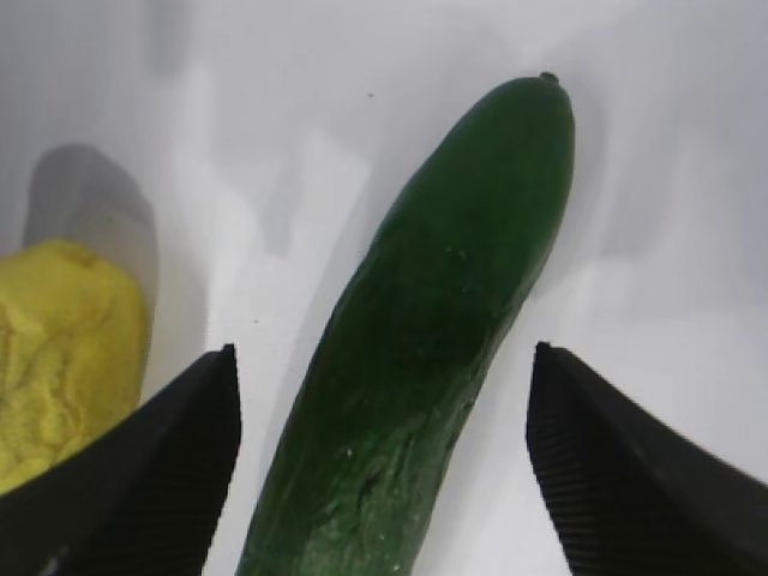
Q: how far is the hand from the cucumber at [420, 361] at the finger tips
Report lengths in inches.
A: 0.4 in away.
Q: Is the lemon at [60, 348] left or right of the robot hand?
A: Pretty sure it's left.
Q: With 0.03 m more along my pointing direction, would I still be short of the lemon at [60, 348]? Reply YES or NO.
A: NO.
